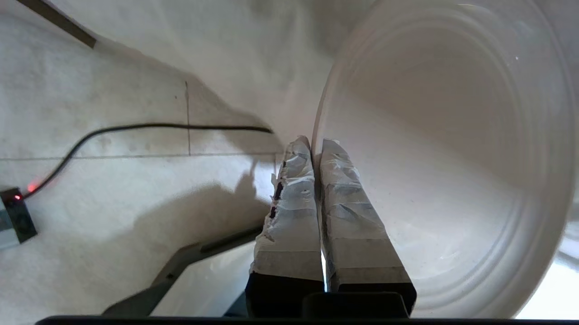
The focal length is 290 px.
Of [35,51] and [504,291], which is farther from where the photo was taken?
[35,51]

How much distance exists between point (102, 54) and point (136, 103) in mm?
107

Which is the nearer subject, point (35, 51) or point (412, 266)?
point (412, 266)

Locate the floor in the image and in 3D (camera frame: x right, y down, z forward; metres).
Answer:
(113, 225), at (-0.362, 0.122, 0.601)

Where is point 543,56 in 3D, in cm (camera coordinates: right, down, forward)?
(15.0, -6.5, 17.2)

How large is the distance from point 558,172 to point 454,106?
80 millimetres

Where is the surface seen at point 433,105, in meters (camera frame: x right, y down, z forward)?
(0.086, -0.036, 0.176)

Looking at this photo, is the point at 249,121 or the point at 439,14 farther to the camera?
the point at 249,121

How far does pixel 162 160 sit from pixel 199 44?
1.451ft

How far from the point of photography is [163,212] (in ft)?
2.038

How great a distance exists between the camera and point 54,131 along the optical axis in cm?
55.8

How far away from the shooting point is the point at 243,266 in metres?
0.427

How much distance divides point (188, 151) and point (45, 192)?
0.280 metres

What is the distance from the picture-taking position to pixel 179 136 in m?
0.612

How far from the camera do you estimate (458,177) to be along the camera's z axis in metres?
0.191

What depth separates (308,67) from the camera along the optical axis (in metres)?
0.209

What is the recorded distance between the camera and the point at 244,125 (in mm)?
640

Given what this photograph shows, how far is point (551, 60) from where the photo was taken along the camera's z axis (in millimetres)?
171
